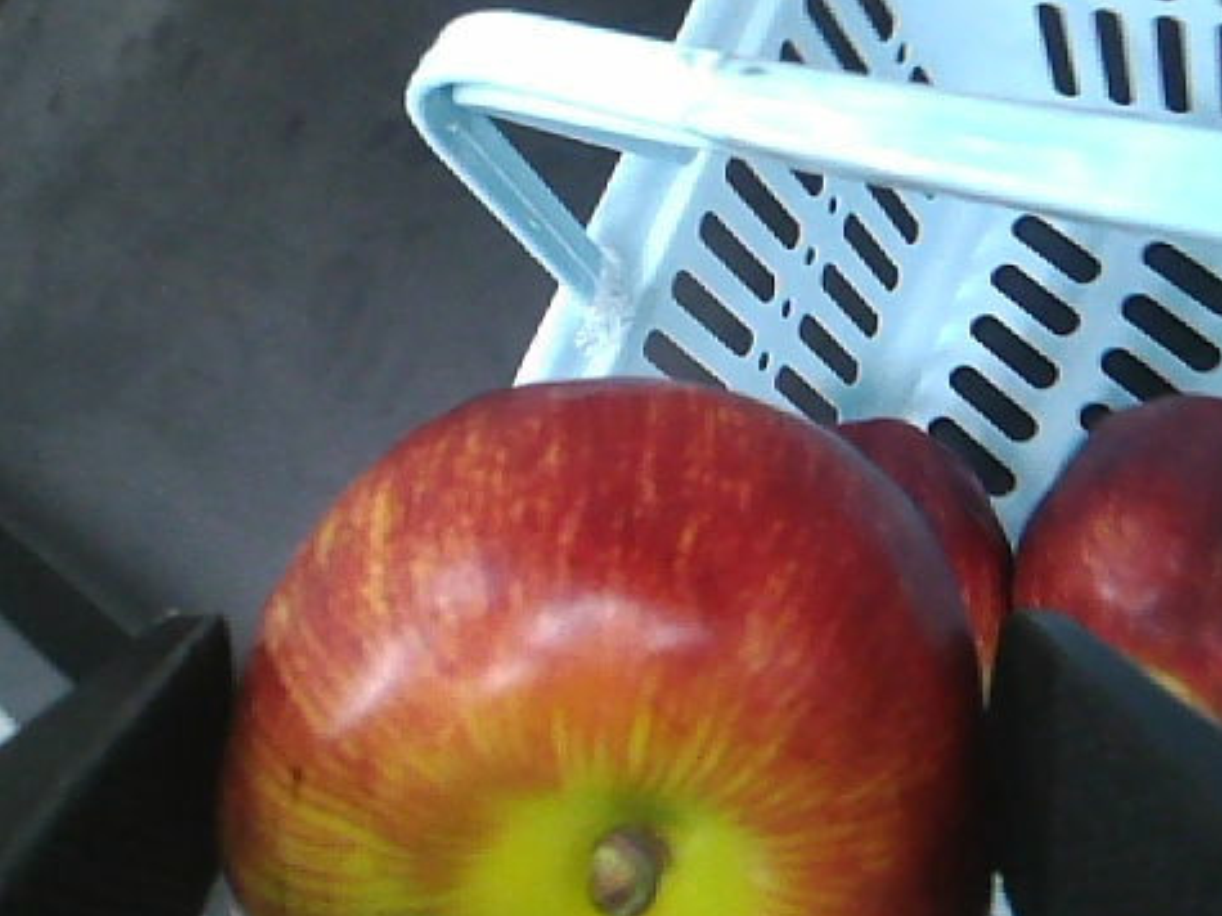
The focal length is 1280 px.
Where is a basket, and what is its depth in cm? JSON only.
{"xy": [1030, 127], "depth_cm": 14.7}
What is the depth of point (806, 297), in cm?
35.8
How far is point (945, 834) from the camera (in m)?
0.103
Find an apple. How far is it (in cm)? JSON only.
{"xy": [605, 744], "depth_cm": 9.4}
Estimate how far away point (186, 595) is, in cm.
50.8
